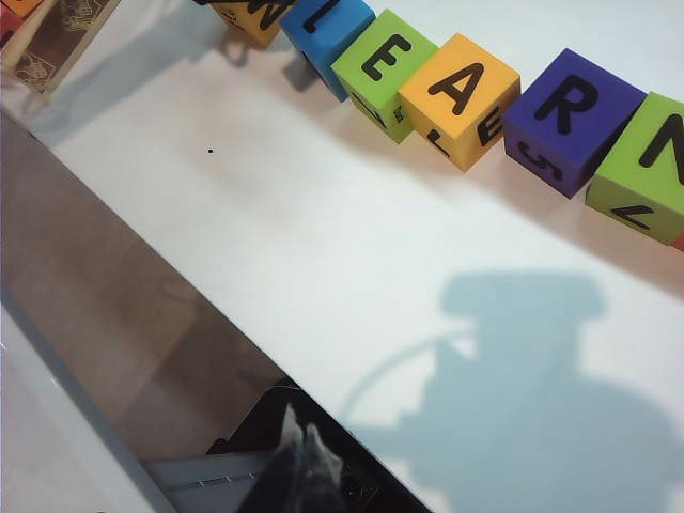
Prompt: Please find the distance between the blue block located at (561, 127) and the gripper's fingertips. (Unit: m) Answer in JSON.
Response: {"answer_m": 0.227}

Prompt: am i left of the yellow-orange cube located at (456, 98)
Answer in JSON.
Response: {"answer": true}

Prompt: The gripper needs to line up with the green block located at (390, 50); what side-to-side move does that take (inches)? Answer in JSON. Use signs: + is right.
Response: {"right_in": 1.2}

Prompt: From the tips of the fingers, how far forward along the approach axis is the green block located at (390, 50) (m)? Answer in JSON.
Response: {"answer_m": 0.264}

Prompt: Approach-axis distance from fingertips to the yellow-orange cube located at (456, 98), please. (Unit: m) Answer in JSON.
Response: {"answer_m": 0.226}

